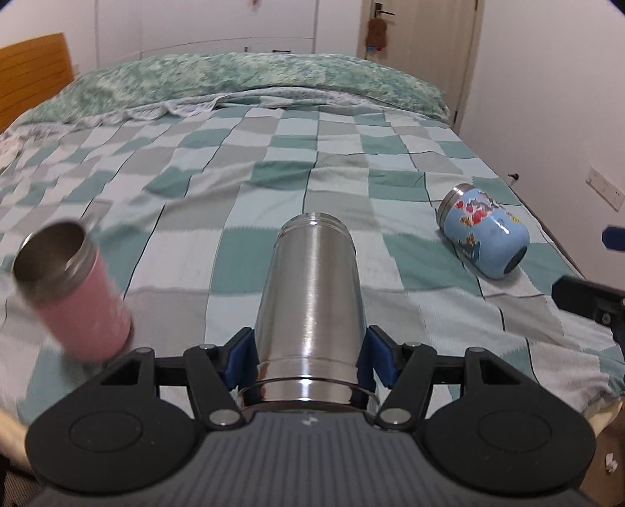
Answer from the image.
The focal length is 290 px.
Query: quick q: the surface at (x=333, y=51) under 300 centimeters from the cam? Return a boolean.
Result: True
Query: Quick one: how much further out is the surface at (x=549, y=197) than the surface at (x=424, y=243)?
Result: 84.9 centimeters.
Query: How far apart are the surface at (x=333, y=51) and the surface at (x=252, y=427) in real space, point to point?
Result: 214.8 centimeters.
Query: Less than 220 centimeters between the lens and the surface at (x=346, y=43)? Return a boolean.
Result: True
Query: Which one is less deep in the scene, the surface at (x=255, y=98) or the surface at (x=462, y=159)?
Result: The surface at (x=462, y=159).
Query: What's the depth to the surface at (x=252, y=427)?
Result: 5.6 centimeters.
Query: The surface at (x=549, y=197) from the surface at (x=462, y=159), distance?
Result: 117.2 centimeters.
